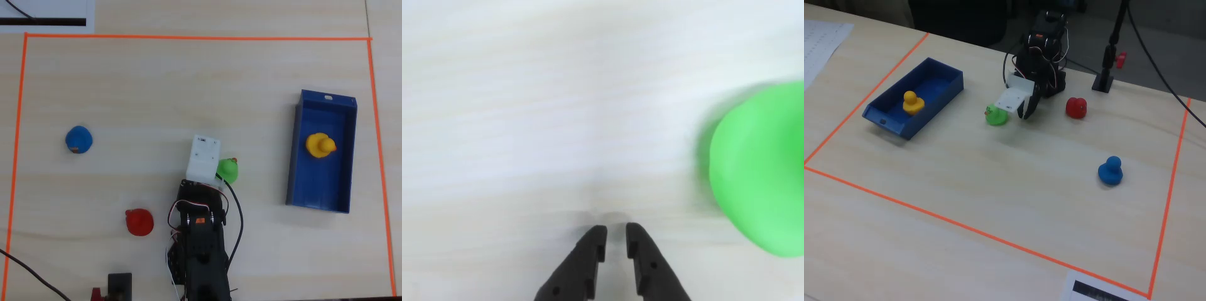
camera depth of the spot at (612, 284): 11.1 cm.
camera depth of the spot at (441, 215): 12.5 cm.
camera depth of the spot at (482, 81): 12.2 cm.
camera depth of the spot at (627, 175): 10.7 cm.
camera depth of the spot at (689, 165): 10.5 cm.
camera depth of the spot at (732, 283): 10.3 cm.
the spot at (671, 221) observed depth: 10.6 cm.
